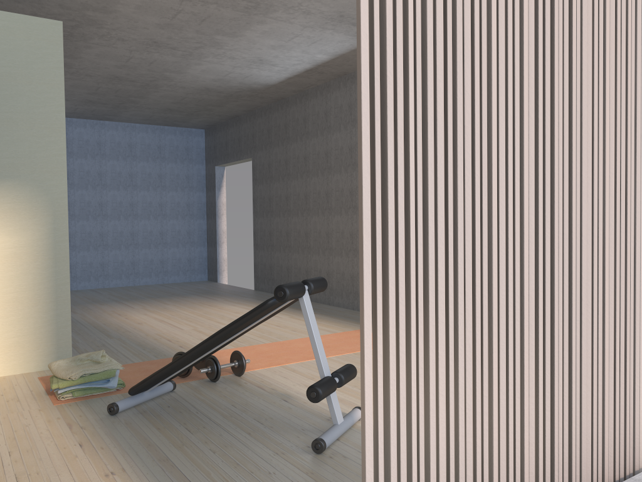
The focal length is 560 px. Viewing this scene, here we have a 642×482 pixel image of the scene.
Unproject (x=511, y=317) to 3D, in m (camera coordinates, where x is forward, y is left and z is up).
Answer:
(1.37, -0.47, -0.19)

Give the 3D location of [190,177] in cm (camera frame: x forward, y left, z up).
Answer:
(1003, 236, 115)

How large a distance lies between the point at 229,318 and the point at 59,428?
3262 millimetres

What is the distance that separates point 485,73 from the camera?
4.27ft

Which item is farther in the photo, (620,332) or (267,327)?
(267,327)

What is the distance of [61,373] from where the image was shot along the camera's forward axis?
11.0 feet

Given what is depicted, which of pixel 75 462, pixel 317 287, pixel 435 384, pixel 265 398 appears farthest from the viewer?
pixel 265 398

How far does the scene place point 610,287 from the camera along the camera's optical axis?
63.9 inches

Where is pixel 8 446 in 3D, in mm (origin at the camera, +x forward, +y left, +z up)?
(2620, 1473, -968)

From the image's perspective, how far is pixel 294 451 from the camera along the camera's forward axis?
2.52 metres

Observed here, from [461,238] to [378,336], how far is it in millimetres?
313

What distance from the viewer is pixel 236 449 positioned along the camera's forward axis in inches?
100

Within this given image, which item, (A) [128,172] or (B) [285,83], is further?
(A) [128,172]

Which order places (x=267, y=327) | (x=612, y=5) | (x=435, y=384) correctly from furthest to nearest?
(x=267, y=327), (x=612, y=5), (x=435, y=384)

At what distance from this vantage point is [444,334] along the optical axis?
4.07ft

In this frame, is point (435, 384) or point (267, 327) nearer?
point (435, 384)

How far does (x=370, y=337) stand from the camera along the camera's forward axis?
112 centimetres

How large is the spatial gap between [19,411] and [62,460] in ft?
2.84

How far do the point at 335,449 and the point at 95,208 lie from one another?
7758mm

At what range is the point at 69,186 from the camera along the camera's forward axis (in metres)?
8.92

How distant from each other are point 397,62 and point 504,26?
1.18 feet

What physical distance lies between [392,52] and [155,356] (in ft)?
12.4

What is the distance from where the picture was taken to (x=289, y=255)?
305 inches
